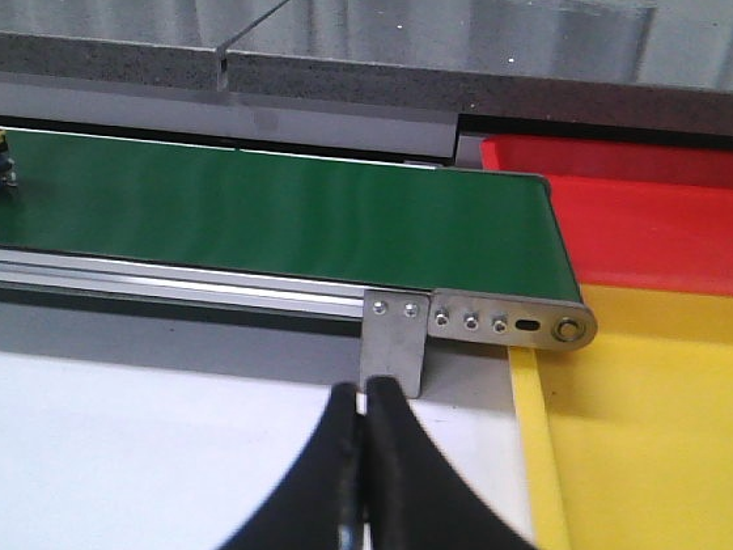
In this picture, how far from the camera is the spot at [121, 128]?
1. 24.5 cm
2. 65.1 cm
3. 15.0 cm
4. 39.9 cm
2
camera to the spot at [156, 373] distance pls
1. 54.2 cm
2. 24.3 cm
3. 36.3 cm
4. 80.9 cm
3
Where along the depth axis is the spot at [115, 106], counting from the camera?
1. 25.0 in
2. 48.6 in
1
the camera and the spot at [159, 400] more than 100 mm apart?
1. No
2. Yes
2
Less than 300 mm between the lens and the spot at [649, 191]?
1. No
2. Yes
1
